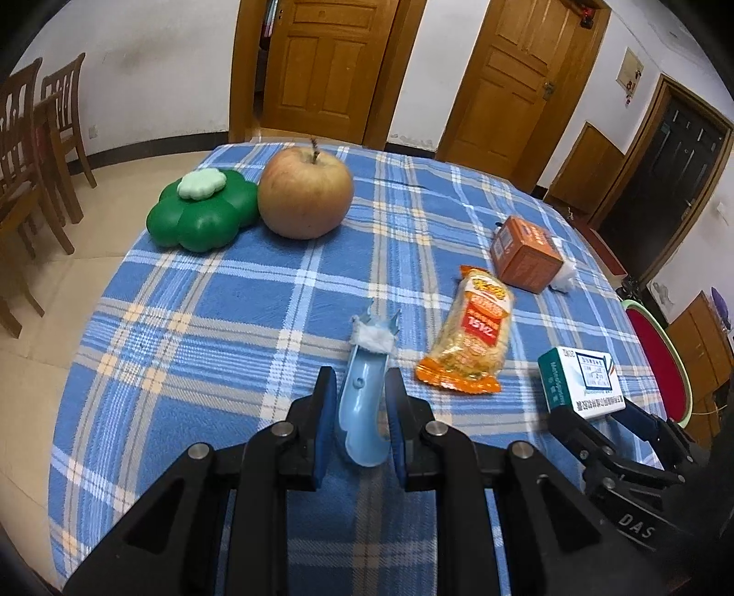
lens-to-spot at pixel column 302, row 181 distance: 160 mm
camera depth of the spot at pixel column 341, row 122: 1643 mm
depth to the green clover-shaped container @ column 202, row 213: 162 mm
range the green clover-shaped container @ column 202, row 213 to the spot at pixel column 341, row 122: 1891 mm
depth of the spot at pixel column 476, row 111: 1581 mm
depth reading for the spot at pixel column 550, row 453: 130 mm
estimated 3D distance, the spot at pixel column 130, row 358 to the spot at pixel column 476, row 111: 2254 mm
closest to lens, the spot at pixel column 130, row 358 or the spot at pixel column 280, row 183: the spot at pixel column 130, row 358
